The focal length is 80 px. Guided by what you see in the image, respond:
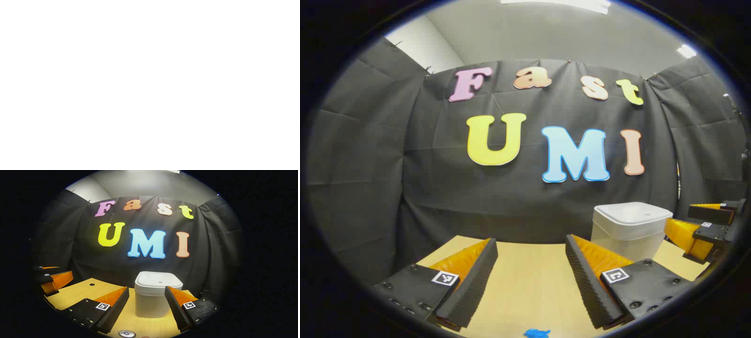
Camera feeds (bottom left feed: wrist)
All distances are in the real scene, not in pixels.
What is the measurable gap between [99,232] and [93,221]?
23.2 centimetres

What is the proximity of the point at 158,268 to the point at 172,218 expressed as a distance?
2.053ft

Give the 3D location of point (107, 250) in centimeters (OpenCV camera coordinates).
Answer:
(-40.1, -5.6, 65.6)

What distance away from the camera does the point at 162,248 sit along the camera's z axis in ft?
2.223

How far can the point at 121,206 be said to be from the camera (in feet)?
2.165

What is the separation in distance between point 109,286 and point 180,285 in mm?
623

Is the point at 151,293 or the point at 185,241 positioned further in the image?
the point at 185,241

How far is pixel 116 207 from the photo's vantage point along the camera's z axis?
2.148 ft

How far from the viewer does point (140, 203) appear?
681 mm

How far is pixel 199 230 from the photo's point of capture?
0.681 meters

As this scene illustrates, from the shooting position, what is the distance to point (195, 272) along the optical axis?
691 mm

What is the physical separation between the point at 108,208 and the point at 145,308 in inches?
43.45

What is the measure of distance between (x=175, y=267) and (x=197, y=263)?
0.922 feet

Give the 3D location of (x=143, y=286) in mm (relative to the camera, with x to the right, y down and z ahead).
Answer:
(-18, 128, 247)

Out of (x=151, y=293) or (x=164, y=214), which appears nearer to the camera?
(x=151, y=293)

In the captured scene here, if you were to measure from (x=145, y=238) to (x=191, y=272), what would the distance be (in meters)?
0.629

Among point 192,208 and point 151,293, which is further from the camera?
point 192,208

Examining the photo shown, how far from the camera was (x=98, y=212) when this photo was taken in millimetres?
622

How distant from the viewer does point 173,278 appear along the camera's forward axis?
1.147 feet

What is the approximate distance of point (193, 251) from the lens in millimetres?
701

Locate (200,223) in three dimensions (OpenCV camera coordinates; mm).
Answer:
(668, -470, 681)
